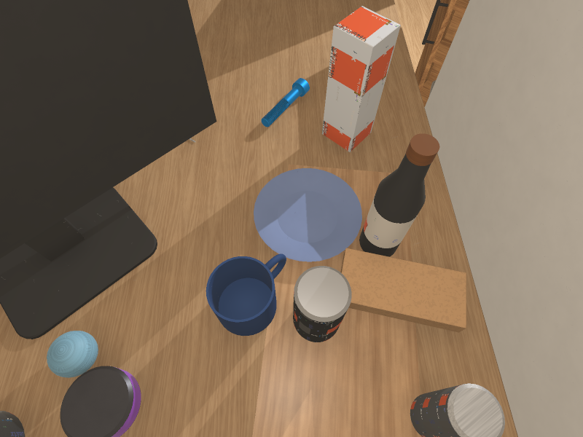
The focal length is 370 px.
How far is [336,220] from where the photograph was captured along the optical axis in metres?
0.596

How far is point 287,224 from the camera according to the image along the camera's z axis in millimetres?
592

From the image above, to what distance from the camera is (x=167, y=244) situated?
57.9cm

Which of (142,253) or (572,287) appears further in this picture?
(572,287)

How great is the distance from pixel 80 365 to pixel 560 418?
0.810 m

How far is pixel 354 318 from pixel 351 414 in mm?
121

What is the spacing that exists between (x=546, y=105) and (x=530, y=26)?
175mm

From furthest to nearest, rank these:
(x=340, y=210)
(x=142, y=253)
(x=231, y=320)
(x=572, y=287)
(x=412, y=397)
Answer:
(x=572, y=287), (x=340, y=210), (x=142, y=253), (x=412, y=397), (x=231, y=320)

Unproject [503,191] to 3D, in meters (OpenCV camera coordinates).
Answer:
(0.483, -0.062, 0.839)

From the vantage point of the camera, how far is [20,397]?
472mm

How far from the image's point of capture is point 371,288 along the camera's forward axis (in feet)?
1.695

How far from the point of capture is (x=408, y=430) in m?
0.455

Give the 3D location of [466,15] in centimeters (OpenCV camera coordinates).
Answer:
(47.0, -54.7, 99.0)

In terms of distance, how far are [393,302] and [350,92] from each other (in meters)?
0.320

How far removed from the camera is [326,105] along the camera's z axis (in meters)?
0.629

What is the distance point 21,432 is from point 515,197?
934 mm

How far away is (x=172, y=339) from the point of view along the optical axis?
508 mm

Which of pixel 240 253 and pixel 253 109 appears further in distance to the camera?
pixel 253 109

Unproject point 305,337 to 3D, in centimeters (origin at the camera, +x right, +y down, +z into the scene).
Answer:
(1.9, 16.0, 49.4)

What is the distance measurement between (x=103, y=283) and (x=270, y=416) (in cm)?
30.0

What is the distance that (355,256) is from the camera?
0.540 m

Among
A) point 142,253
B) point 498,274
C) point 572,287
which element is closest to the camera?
point 142,253

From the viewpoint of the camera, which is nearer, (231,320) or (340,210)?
(231,320)
